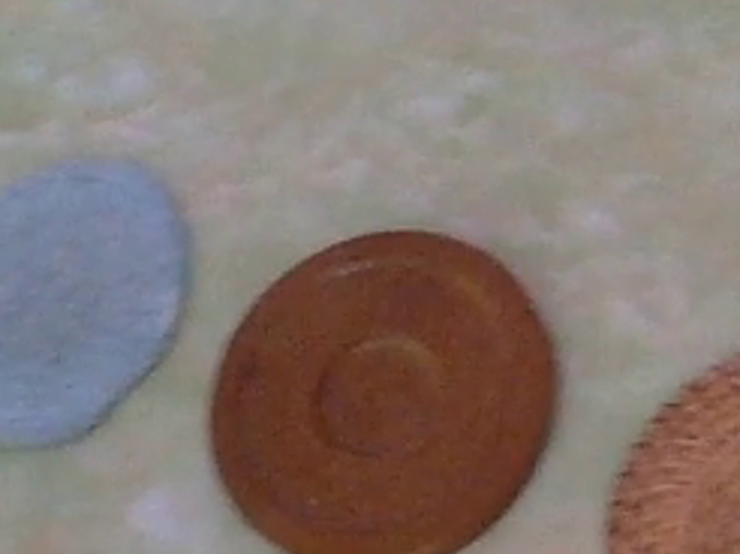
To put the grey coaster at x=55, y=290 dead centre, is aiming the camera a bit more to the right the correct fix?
no
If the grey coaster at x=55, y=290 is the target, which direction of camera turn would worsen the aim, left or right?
right
